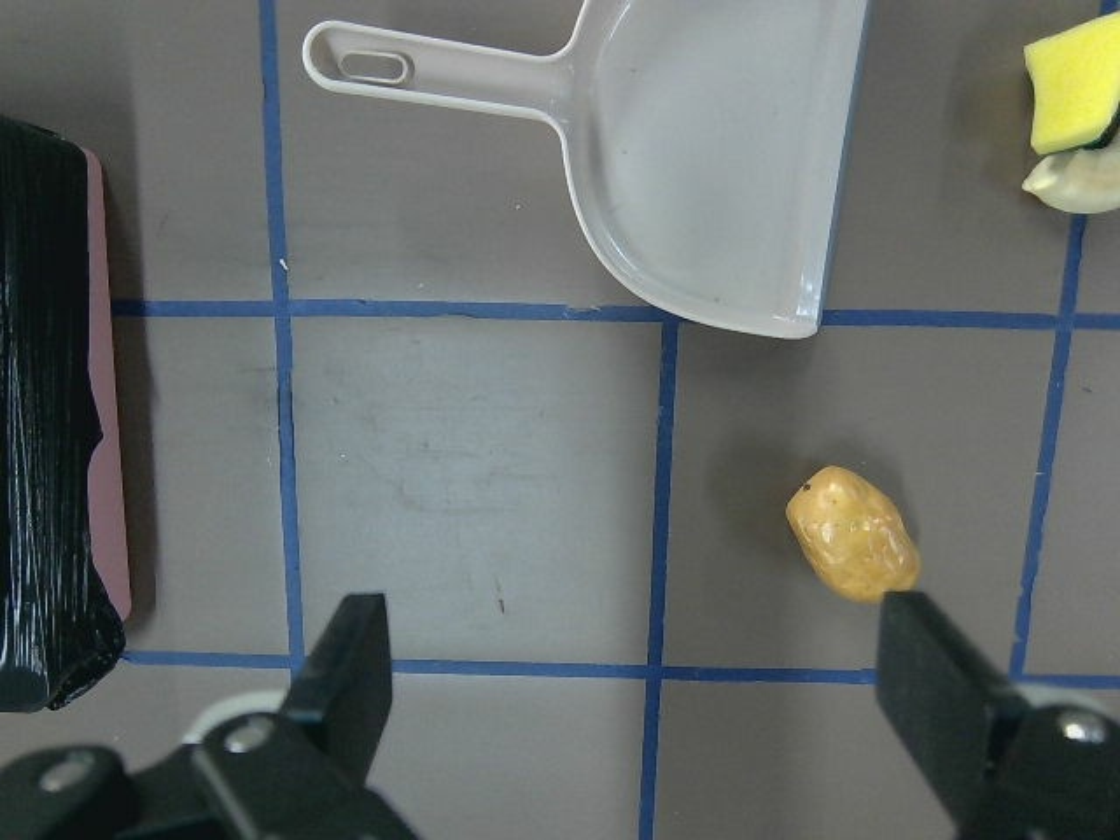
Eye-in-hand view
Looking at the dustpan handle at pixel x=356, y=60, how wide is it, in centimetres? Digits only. 3.2
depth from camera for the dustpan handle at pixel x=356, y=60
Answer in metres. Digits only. 0.396
